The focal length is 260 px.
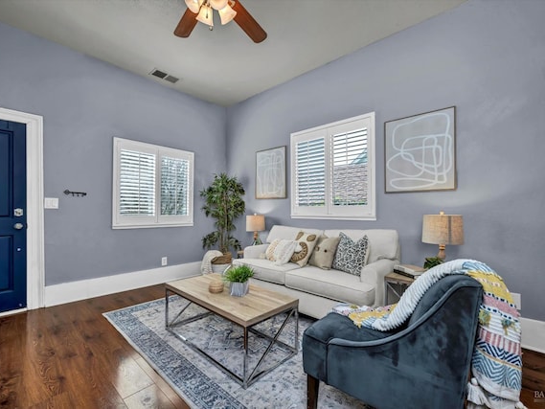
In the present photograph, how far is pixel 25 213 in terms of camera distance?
9.47 feet

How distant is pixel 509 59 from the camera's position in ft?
7.89

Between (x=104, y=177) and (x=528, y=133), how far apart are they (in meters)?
4.76

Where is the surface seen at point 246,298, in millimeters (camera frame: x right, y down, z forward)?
(-221, 777, 2107)

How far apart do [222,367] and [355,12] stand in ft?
11.5

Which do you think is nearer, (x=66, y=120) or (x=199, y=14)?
(x=199, y=14)

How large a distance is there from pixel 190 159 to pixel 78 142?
65.7 inches

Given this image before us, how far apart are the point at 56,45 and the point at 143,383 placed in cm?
397

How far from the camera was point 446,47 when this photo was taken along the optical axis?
2722mm

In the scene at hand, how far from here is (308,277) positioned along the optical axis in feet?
8.75

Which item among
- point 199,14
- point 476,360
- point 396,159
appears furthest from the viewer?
point 396,159

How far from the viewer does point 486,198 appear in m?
2.50

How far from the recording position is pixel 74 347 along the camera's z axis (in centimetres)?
212

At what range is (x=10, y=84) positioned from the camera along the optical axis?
9.16ft

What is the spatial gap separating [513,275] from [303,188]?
8.02 feet

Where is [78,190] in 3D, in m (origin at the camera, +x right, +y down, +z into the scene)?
(-2.59, -0.19, 3.28)

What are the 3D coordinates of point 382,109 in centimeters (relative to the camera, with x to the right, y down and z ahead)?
(132, -114, 315)

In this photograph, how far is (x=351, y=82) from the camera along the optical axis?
342 centimetres

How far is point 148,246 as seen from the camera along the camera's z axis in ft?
13.0

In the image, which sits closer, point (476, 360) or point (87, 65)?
point (476, 360)

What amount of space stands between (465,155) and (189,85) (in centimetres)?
394

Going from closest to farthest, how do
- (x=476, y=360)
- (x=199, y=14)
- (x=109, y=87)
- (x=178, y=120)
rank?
(x=476, y=360) < (x=199, y=14) < (x=109, y=87) < (x=178, y=120)

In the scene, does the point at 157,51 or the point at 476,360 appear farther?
the point at 157,51
